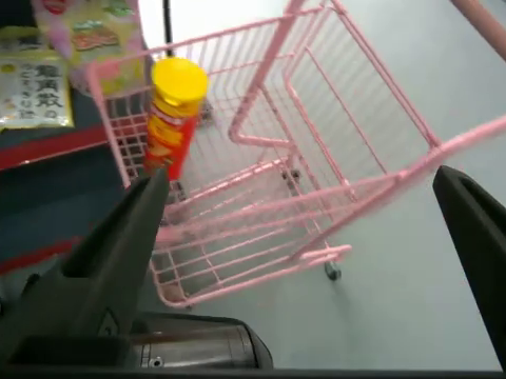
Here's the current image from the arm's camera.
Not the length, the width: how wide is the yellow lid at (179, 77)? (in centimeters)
Around 6.5 cm across.

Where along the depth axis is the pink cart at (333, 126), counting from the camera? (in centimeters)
It's roughly 159.5 cm from the lens.

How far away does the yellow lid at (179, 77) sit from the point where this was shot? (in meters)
It's 0.417 m away.

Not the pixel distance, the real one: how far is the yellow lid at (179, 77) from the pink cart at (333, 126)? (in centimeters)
roughly 125.1 cm

